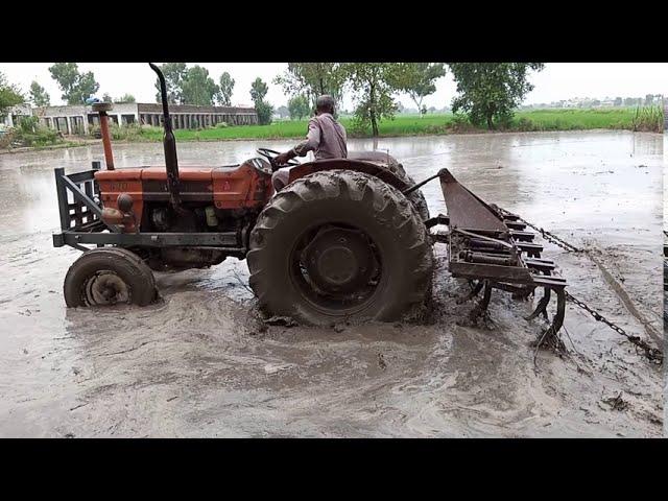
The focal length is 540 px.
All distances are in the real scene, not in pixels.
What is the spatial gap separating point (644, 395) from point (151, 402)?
9.45ft

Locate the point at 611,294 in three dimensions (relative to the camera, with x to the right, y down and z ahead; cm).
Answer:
(244, 39, 479)

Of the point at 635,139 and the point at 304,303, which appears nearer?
the point at 304,303

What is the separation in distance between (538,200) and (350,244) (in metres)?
6.15

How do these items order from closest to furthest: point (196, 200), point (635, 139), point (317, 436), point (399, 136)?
1. point (317, 436)
2. point (196, 200)
3. point (635, 139)
4. point (399, 136)

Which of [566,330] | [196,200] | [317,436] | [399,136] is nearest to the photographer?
[317,436]

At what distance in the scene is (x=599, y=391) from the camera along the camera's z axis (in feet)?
10.4

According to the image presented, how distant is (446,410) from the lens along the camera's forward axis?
3.03 m

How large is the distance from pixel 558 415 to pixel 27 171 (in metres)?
19.6

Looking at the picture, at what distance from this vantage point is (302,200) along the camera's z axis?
12.9 feet

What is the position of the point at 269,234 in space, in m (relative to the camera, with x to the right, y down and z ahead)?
(-0.47, -0.12, 4.02)

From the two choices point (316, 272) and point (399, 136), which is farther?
point (399, 136)

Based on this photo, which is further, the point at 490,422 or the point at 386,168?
the point at 386,168

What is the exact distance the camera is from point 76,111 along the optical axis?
4459cm

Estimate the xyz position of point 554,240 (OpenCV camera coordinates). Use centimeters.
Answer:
(267, -12, 656)

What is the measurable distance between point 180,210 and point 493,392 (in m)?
3.11

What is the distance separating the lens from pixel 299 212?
3.97 m

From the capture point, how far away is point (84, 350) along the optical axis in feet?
13.2

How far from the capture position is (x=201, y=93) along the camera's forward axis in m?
69.2

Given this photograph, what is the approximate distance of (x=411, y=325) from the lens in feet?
13.3

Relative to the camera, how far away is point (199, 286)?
539 centimetres

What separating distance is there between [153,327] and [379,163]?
2308 millimetres

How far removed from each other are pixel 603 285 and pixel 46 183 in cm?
1409
